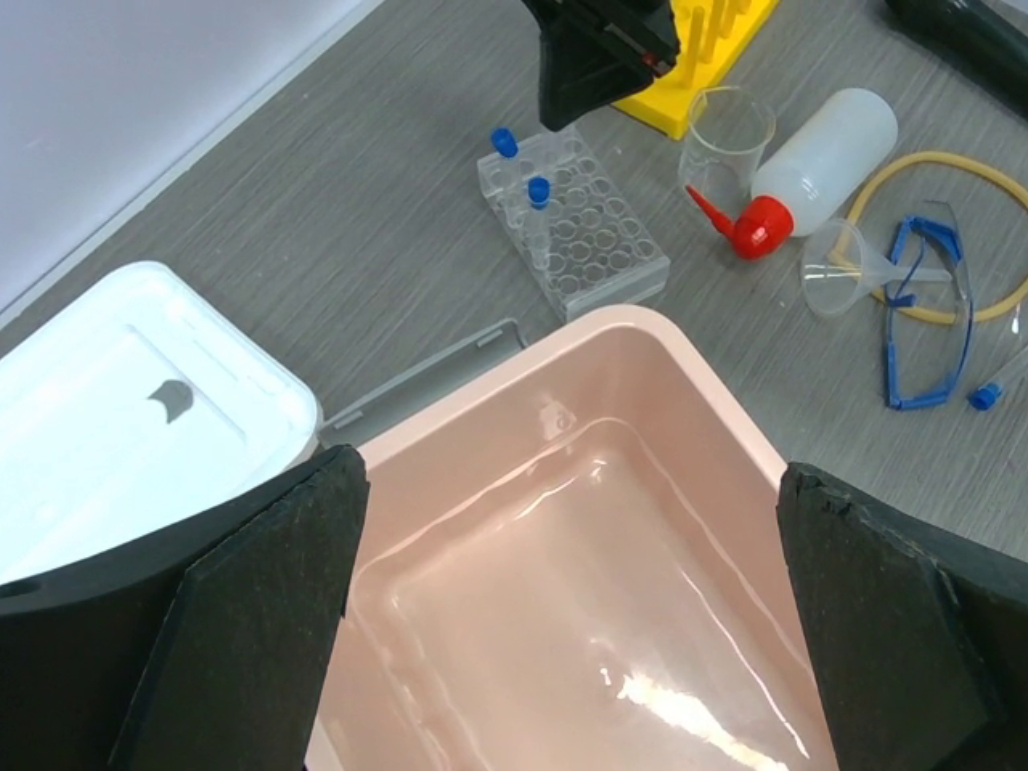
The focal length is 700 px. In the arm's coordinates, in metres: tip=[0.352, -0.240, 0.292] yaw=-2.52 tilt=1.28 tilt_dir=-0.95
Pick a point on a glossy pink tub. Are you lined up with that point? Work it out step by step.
Glossy pink tub: pixel (572, 635)
Going straight down, the gripper lands at: (574, 606)
Gap right in the picture ~ -0.001 m
Gap up in the picture ~ -0.015 m
Picture right, in the arm's axes = (cos(yaw), sin(yaw)) = (cos(-2.52), sin(-2.52)) = (-0.813, -0.582)
Picture up, in the arm's axes = (-sin(yaw), cos(yaw)) = (0.582, -0.813)
Move = gap right * picture right + gap up * picture up = -0.001 * (-0.813, -0.582) + (-0.015) * (0.582, -0.813) = (-0.008, 0.013) m
Goal = tip + move = (0.352, -0.240) + (-0.008, 0.013) = (0.344, -0.227) m
Distance to move = sqrt((-0.008)**2 + 0.013**2) = 0.015 m
Lined up (within 0.02 m)? 0.015 < 0.02, so yes
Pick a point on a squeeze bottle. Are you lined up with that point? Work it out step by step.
Squeeze bottle: pixel (842, 143)
Going straight down, the gripper lands at: (574, 606)
Gap right in the picture ~ 0.181 m
Gap up in the picture ~ 0.294 m
Picture right, in the arm's axes = (cos(yaw), sin(yaw)) = (cos(-2.52), sin(-2.52)) = (-0.813, -0.582)
Picture up, in the arm's axes = (-sin(yaw), cos(yaw)) = (0.582, -0.813)
Move = gap right * picture right + gap up * picture up = 0.181 * (-0.813, -0.582) + 0.294 * (0.582, -0.813) = (0.024, -0.344) m
Goal = tip + move = (0.352, -0.240) + (0.024, -0.344) = (0.376, -0.584) m
Distance to move = sqrt(0.024**2 + (-0.344)**2) = 0.345 m
Lined up (within 0.02 m)? 0.345 >= 0.02, so no
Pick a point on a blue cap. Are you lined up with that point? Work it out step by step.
Blue cap: pixel (501, 137)
Going straight down, the gripper lands at: (574, 606)
Gap right in the picture ~ -0.044 m
Gap up in the picture ~ 0.262 m
Picture right, in the arm's axes = (cos(yaw), sin(yaw)) = (cos(-2.52), sin(-2.52)) = (-0.813, -0.582)
Picture up, in the arm's axes = (-sin(yaw), cos(yaw)) = (0.582, -0.813)
Move = gap right * picture right + gap up * picture up = -0.044 * (-0.813, -0.582) + 0.262 * (0.582, -0.813) = (0.188, -0.187) m
Goal = tip + move = (0.352, -0.240) + (0.188, -0.187) = (0.540, -0.427) m
Distance to move = sqrt(0.188**2 + (-0.187)**2) = 0.265 m
Lined up (within 0.02 m)? 0.265 >= 0.02, so no
